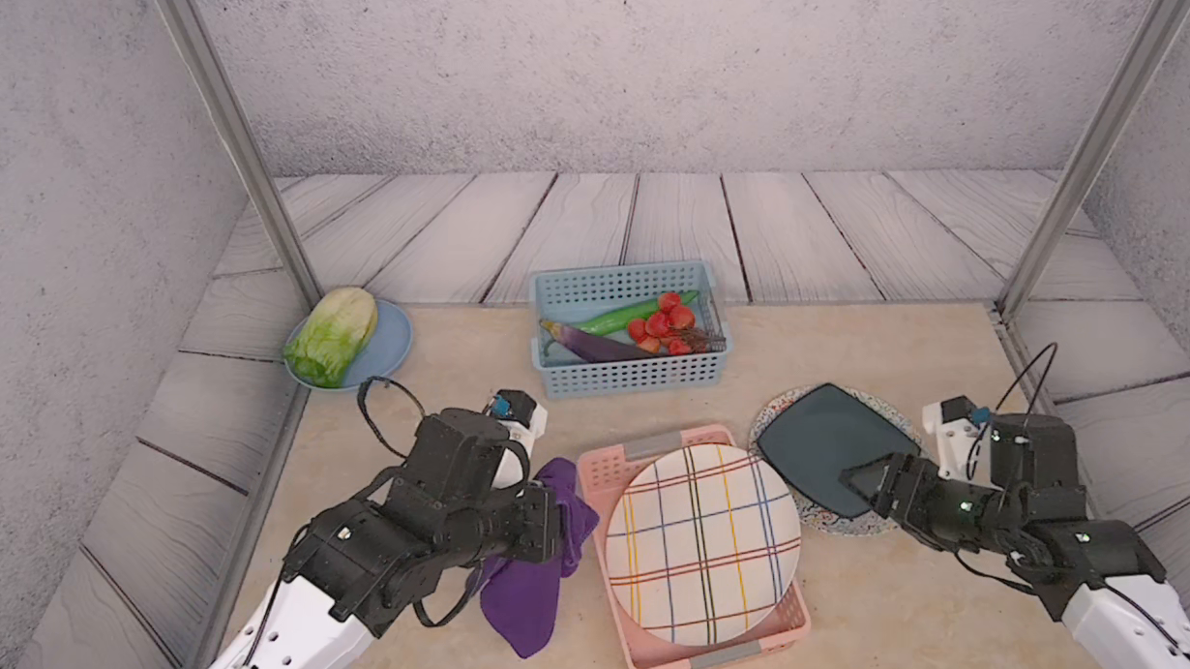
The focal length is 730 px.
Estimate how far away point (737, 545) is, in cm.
88.9
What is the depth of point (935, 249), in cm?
118.8
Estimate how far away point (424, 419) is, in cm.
53.9
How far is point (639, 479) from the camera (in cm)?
98.0
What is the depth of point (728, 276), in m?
1.228
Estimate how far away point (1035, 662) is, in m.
0.856
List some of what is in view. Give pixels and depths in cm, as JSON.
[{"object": "white plaid striped round plate", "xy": [703, 545], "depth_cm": 90.5}, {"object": "green cucumber", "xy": [608, 324], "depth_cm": 118.4}, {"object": "green cabbage", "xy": [347, 317], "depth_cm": 114.9}]
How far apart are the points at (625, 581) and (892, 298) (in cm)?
69.7
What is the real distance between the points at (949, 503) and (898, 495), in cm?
4.6
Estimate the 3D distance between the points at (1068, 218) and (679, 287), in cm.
59.9
